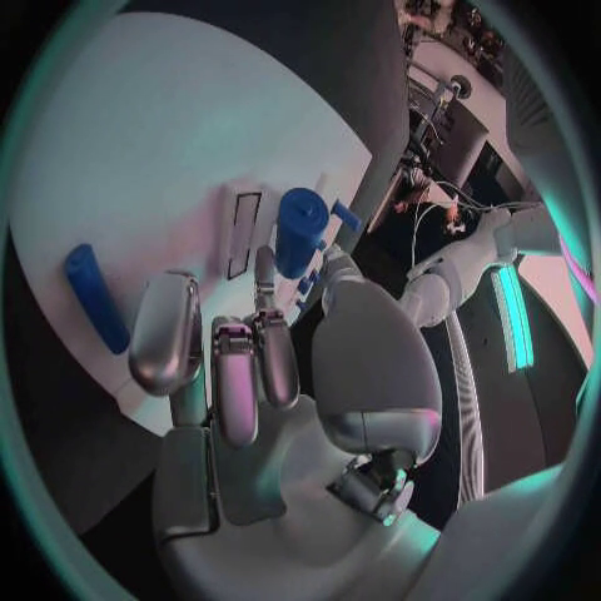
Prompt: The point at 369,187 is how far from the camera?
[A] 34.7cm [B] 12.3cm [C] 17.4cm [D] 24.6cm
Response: A

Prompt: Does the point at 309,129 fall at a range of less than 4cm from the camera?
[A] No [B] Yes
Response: A

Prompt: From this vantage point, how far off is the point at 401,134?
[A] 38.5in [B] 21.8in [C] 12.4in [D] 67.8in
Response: C

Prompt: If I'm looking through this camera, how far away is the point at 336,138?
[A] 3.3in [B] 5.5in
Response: B

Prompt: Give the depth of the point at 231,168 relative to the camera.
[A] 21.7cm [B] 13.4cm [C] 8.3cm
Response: C

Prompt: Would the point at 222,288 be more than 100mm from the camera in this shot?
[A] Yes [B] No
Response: A

